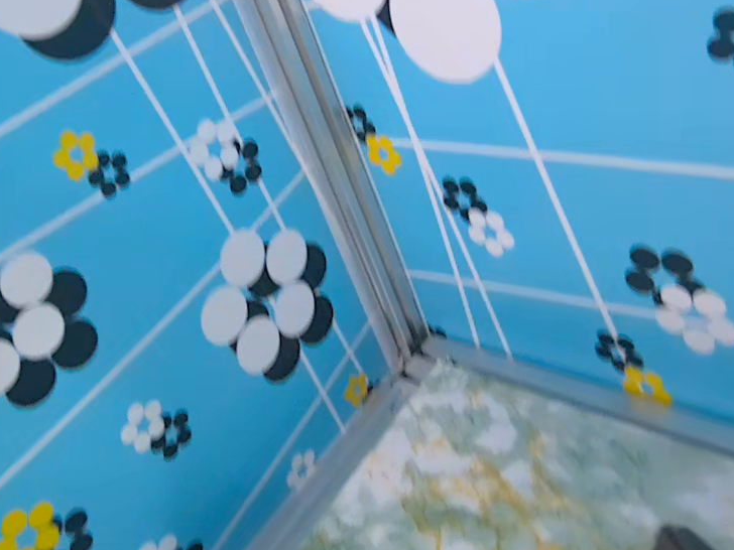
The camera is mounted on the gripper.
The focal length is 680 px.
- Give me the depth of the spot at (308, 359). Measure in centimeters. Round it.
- 66 cm.
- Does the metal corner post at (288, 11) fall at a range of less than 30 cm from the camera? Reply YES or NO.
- NO.
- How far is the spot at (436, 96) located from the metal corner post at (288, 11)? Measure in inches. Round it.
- 6 in.
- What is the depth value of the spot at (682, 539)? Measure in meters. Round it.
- 0.10 m.
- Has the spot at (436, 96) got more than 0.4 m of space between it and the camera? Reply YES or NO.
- YES.
